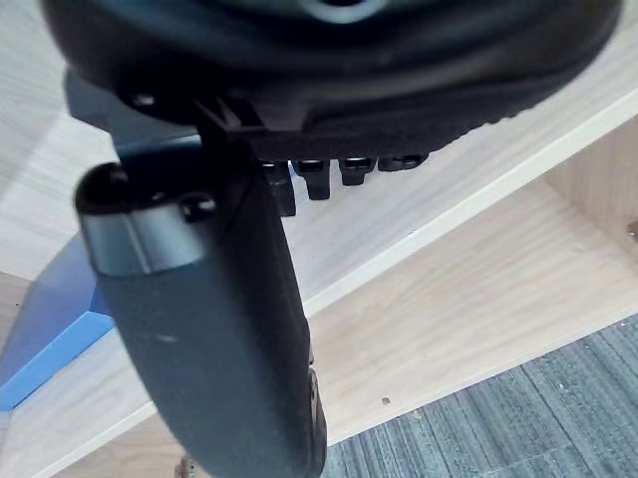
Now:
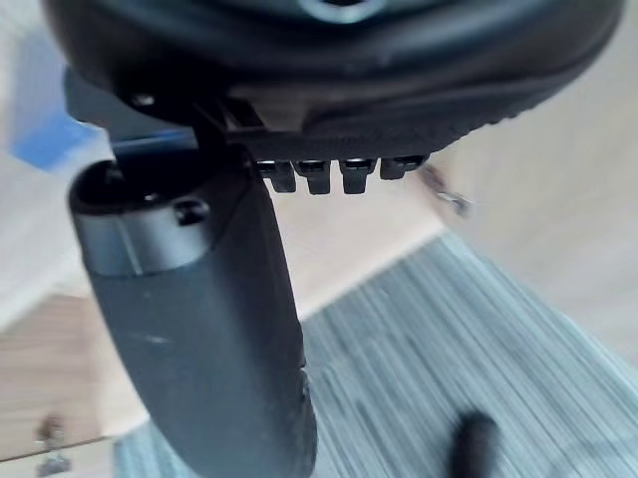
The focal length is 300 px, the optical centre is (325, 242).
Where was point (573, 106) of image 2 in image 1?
out of view
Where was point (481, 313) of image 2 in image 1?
out of view
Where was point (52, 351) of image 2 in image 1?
hidden
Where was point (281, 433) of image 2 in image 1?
on the gripper
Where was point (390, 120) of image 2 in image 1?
on the gripper
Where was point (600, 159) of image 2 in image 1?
out of view
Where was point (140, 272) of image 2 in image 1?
on the gripper
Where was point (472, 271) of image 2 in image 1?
out of view
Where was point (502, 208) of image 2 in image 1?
out of view
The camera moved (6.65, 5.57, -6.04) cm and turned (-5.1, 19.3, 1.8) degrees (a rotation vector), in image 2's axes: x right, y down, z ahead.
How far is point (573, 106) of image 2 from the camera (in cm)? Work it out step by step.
Same point in image 1: out of view, so can't triangulate
Estimated depth ≈ 18.3 cm
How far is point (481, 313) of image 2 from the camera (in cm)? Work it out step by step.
Same point in image 1: out of view, so can't triangulate
Estimated depth ≈ 55.7 cm
